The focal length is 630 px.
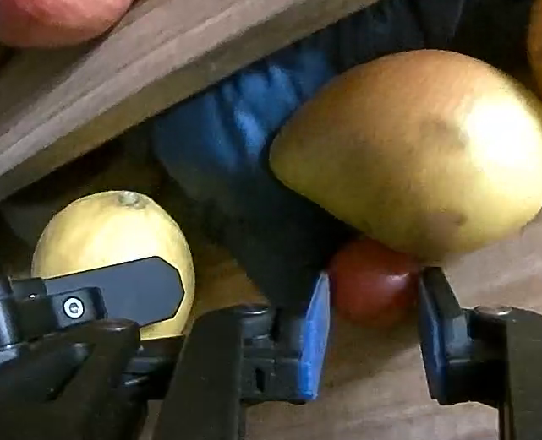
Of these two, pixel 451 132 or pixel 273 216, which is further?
pixel 273 216

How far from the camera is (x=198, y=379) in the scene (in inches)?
3.11

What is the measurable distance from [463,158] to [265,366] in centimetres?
6.4

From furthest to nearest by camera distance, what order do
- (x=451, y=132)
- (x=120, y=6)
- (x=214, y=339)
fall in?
(x=120, y=6)
(x=451, y=132)
(x=214, y=339)

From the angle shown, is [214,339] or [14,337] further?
[14,337]

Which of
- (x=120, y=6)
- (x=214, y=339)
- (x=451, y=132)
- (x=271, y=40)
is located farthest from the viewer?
(x=120, y=6)

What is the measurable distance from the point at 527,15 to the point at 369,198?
2.48 inches

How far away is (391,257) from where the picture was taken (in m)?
0.16

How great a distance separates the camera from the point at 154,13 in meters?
0.18

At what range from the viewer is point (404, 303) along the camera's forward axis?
15.7 centimetres

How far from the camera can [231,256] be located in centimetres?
22.0

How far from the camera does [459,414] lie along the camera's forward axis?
0.512ft

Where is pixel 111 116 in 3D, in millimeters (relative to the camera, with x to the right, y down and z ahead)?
(-49, -30, 186)

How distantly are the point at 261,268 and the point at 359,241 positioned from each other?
4.7cm

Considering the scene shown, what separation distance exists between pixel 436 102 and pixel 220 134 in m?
0.07

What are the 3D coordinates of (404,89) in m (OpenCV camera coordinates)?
(0.030, -0.030, 0.140)

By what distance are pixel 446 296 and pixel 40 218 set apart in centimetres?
19.8

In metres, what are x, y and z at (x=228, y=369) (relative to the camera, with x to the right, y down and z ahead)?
(-0.006, 0.020, 0.082)

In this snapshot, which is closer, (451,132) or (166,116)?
(451,132)

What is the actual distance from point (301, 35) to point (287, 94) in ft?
0.06

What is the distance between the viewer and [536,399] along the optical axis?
69 millimetres

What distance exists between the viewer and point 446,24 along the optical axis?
156mm

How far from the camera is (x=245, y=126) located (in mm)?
179
